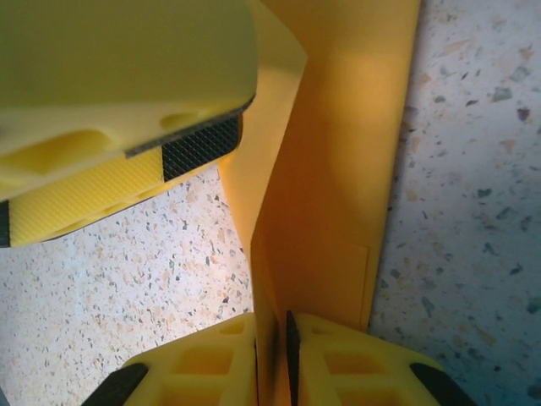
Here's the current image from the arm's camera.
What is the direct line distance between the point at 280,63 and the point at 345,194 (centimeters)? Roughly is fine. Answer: Somewhere around 4 cm.
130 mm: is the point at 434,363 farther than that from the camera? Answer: Nope.
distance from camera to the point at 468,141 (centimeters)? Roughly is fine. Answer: Its depth is about 7 cm.
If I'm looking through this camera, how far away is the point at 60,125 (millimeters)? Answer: Depth: 30 mm.
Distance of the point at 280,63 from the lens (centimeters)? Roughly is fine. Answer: I'd estimate 8 cm.
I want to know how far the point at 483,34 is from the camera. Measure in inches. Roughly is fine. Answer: Depth: 3 in.
